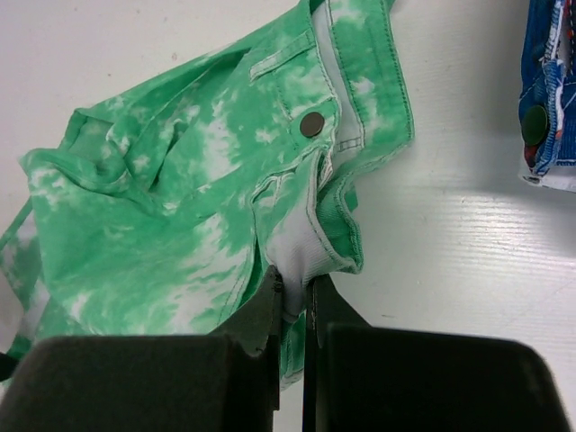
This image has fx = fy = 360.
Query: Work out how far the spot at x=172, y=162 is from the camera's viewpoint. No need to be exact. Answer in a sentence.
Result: From the viewpoint of this photo, the spot at x=172, y=162 is 13 in away.
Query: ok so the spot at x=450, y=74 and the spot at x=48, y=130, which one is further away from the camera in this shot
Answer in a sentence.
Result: Of the spot at x=450, y=74 and the spot at x=48, y=130, the one with the larger depth is the spot at x=48, y=130.
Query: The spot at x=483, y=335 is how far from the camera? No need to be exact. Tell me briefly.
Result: The depth of the spot at x=483, y=335 is 11 in.
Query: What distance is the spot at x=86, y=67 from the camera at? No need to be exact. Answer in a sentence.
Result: The estimated depth of the spot at x=86, y=67 from the camera is 17 in.
